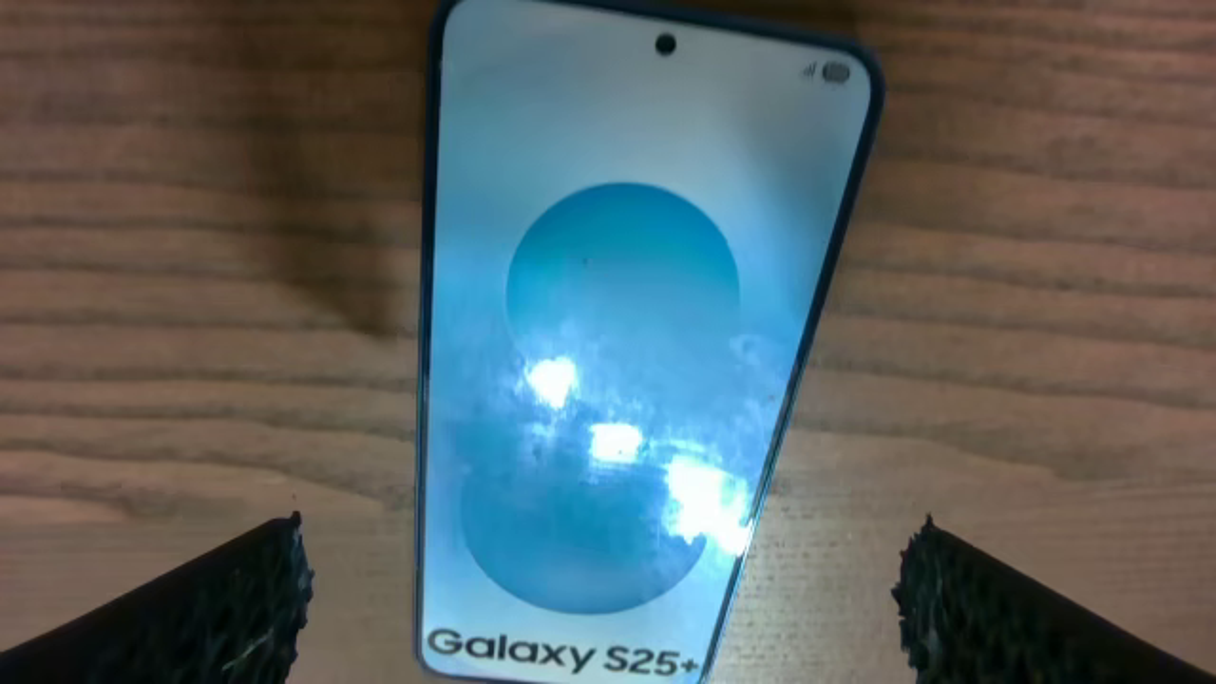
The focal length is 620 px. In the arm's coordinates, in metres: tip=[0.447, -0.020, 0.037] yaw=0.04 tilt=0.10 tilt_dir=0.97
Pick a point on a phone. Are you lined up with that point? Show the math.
Phone: at (652, 133)
Spot straight below the gripper: (599, 442)
Error right in the image ≈ 0.008 m
Error up in the image ≈ 0.061 m
Image right, in the arm's axes = (cos(yaw), sin(yaw)) = (cos(0.04), sin(0.04)) = (0.999, 0.040)
Image up, in the arm's axes = (-sin(yaw), cos(yaw)) = (-0.040, 0.999)
Move = error right · image right + error up · image up = 0.008 · (0.999, 0.040) + 0.061 · (-0.040, 0.999) = (0.006, 0.061) m
Target = tip + move = (0.447, -0.020) + (0.006, 0.061) = (0.453, 0.041) m
Distance to move = √(0.006² + 0.061²) = 0.061 m
Lined up (within 0.02 m)? 0.061 ≥ 0.02, so no
